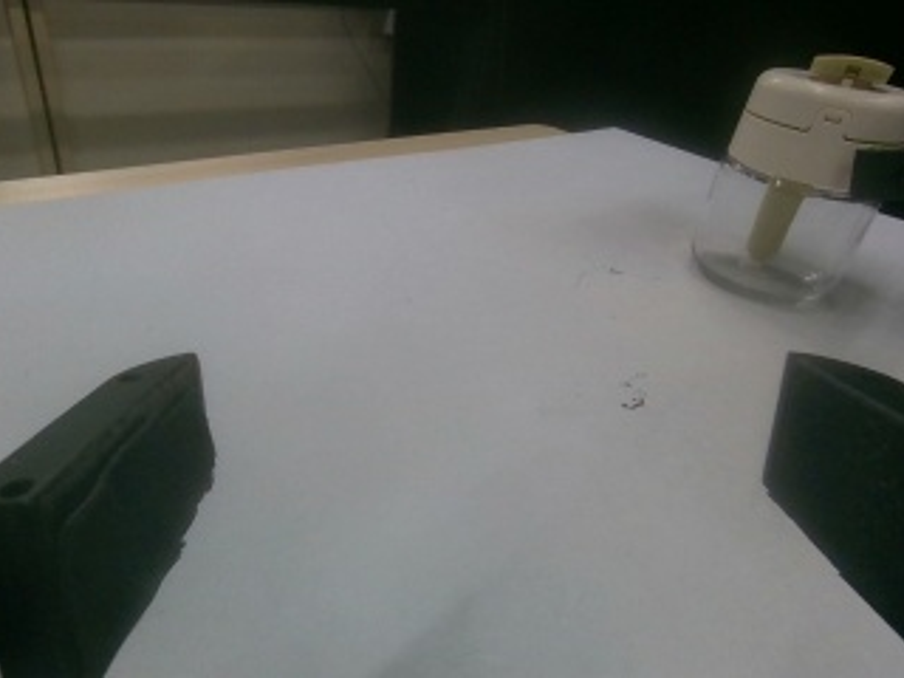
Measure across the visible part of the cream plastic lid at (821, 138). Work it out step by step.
Real span ~ 6.3 cm
Edges: (807, 183), (849, 57)
Span in pixels = sqrt((849 - 807)**2 + (183 - 57)**2) = 133 px
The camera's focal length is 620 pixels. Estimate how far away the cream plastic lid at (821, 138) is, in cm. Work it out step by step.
Depth = focal length * real span / span in pixels = 620 * 6.3 / 133 = 29.4 cm
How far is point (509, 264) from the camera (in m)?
0.35
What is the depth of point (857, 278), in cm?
40.2
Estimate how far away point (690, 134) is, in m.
0.83
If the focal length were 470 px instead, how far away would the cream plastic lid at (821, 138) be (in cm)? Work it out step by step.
Depth = focal length * real span / span in pixels = 470 * 6.3 / 133 = 22.3 cm
